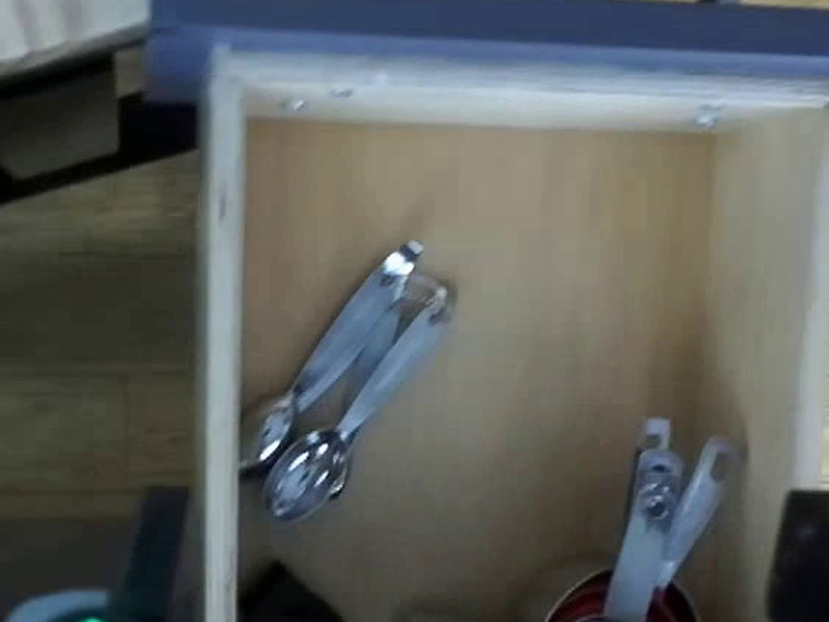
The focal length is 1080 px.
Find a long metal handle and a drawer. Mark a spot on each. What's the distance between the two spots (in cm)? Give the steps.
Long metal handle: pixel (378, 293), depth ≈ 53.8 cm
Drawer: pixel (587, 138), depth ≈ 54.8 cm
Difference in the image plane ≈ 13.3 cm
Depth difference = 54.8 - 53.8 = 1.0 cm
Straight-line distance = sqrt(difference in the image plane^2 + depth difference^2) = sqrt(13.3^2 + 1.0^2) = 13.3 cm
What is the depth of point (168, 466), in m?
1.304
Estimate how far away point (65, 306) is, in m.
1.266
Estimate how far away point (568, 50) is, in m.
0.399
